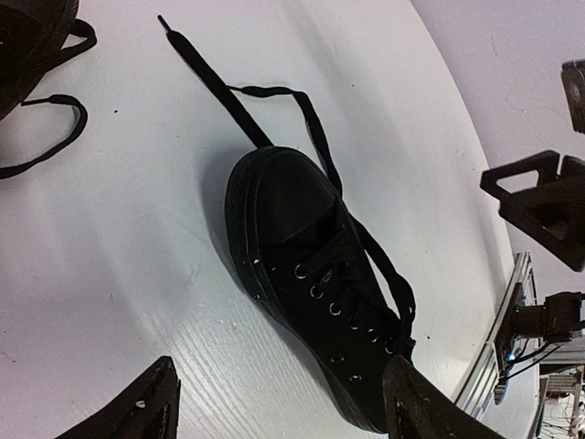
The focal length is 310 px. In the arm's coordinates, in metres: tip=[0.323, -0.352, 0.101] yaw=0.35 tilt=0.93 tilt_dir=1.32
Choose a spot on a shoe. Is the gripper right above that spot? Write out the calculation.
Shoe: at (302, 262)
Where the gripper would land: (188, 338)
Gap right in the image ≈ 0.046 m
Gap up in the image ≈ 0.045 m
Image right, in the arm's axes = (cos(yaw), sin(yaw)) = (cos(0.35), sin(0.35)) = (0.939, 0.343)
Image up, in the arm's axes = (-sin(yaw), cos(yaw)) = (-0.343, 0.939)
Move = gap right × image right + gap up × image up = 0.046 × (0.939, 0.343) + 0.045 × (-0.343, 0.939) = (0.028, 0.058) m
New position = tip + move = (0.323, -0.352) + (0.028, 0.058) = (0.351, -0.294) m
Length of the move = √(0.028² + 0.058²) = 0.064 m
Lined up (within 0.02 m)? 0.064 ≥ 0.02, so no
